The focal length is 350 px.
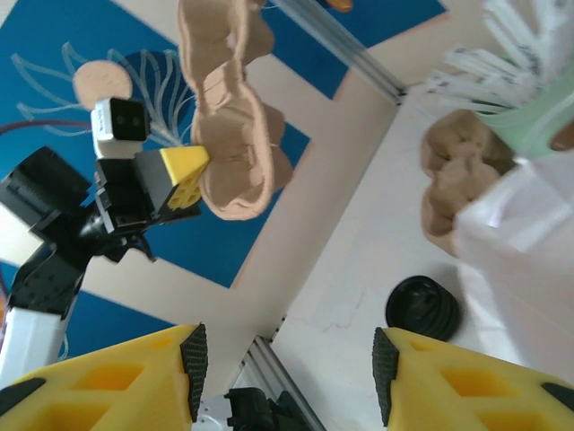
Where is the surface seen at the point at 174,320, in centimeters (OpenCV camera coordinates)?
(-25.3, 23.8, 80.1)

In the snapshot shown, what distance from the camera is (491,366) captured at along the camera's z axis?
68mm

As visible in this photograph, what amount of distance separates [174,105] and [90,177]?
222 mm

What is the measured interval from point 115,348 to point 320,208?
0.84m

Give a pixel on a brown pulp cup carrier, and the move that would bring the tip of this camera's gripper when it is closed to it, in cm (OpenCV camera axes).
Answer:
(224, 117), offset (-5.3, -11.7, 20.5)

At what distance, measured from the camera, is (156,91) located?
0.71 meters

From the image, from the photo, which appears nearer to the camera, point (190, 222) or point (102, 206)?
point (102, 206)

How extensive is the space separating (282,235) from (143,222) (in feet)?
1.83

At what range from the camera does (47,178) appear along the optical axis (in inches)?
13.59

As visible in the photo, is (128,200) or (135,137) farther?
(135,137)

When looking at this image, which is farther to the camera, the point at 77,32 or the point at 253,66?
the point at 253,66

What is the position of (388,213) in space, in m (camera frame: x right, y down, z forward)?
(0.204, -0.005, 0.694)

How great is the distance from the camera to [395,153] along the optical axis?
772mm

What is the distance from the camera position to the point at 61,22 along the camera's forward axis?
0.64m

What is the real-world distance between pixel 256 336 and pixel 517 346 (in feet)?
2.54

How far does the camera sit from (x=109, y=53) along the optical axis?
0.67 metres

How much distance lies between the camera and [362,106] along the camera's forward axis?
2.976ft

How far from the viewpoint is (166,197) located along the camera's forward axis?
30.5 centimetres
